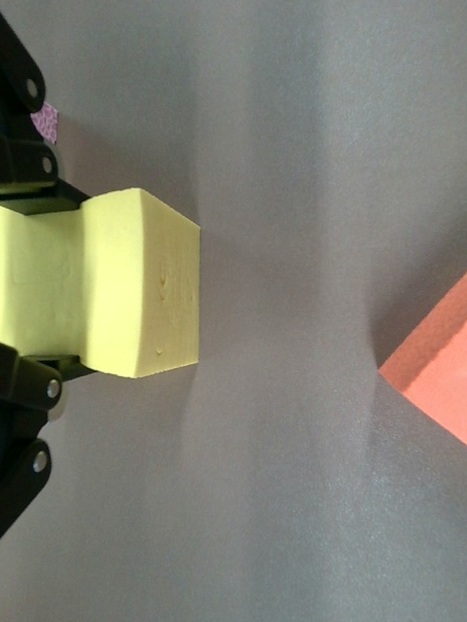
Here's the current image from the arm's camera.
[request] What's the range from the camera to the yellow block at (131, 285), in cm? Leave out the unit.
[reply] 12.9
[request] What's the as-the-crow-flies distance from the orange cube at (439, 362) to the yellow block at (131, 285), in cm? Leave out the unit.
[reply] 9.4
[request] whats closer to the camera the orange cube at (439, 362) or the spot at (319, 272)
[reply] orange cube at (439, 362)
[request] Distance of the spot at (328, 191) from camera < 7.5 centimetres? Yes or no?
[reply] no
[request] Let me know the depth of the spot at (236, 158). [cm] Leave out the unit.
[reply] 18.1
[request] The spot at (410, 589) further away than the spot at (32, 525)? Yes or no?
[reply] no
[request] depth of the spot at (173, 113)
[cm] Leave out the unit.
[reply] 19.0
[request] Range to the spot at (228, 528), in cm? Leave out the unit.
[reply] 17.6
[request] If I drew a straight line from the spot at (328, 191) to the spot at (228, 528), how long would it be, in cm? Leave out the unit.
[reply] 15.5
